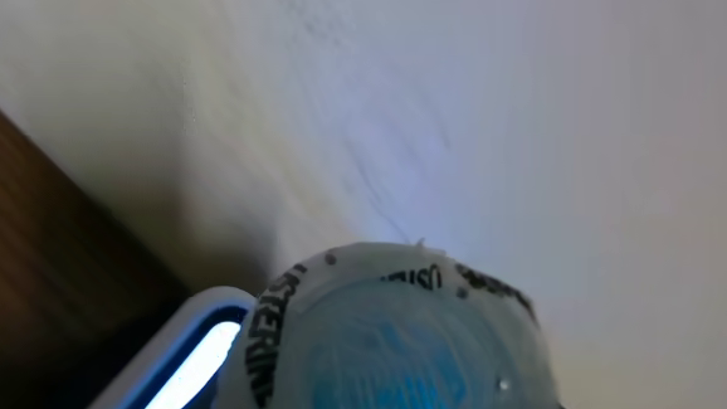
What's the camera's distance to point column 385, row 292, in inches?
Approx. 2.9 inches.
Say which is nearer to the lens: point column 166, row 230 or point column 142, row 68.
Point column 142, row 68.
blue bottle visible?
Yes.
